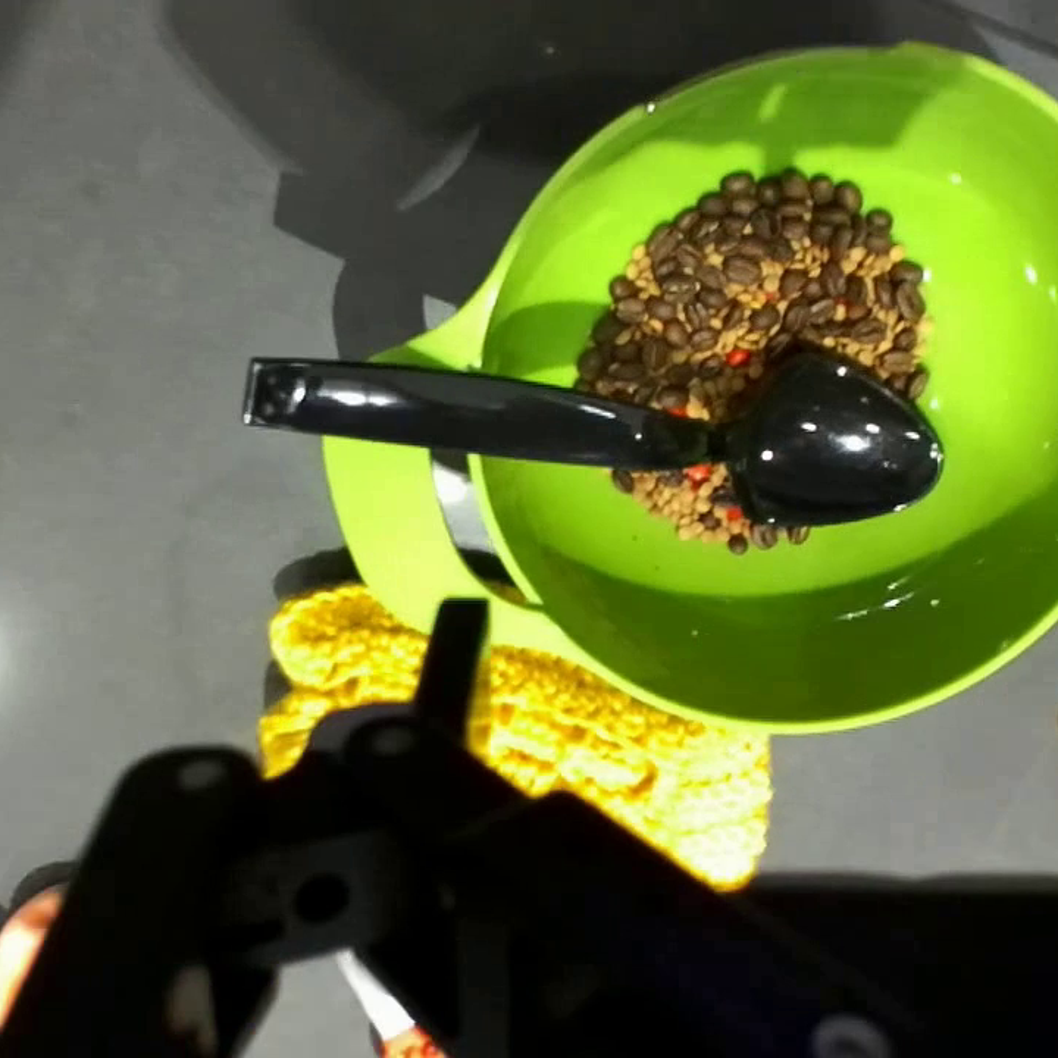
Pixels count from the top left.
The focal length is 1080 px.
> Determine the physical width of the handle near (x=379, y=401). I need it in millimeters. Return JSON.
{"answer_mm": 20}
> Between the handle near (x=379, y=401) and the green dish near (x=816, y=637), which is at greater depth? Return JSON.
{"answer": "green dish"}
